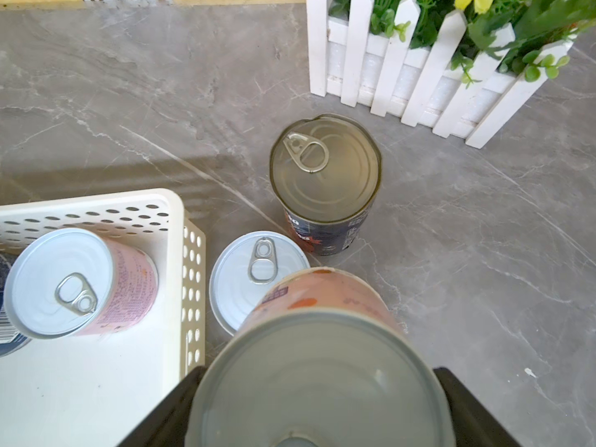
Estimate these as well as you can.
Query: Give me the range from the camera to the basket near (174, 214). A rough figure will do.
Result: about 20 cm
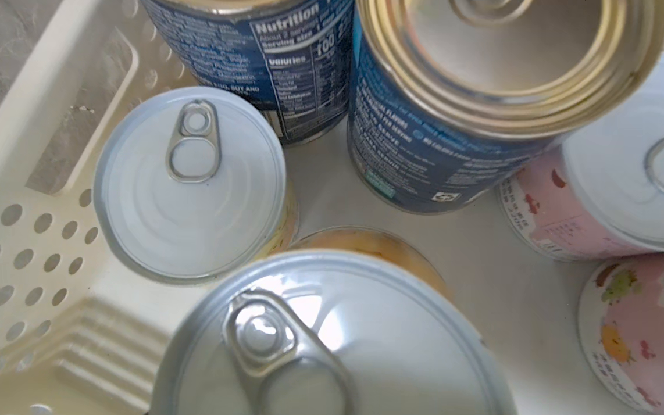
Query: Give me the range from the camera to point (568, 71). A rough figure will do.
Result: about 11 cm
